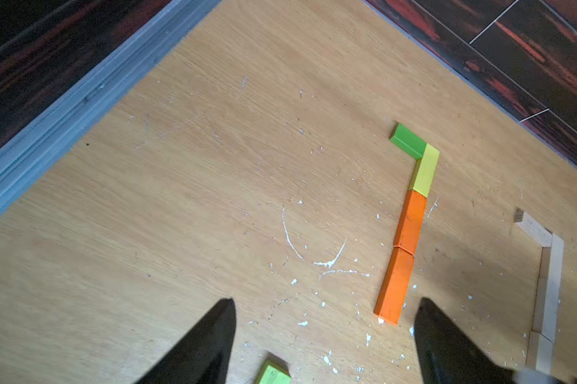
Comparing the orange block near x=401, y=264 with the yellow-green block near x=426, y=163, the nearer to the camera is the orange block.
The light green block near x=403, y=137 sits 15 inches from the camera.
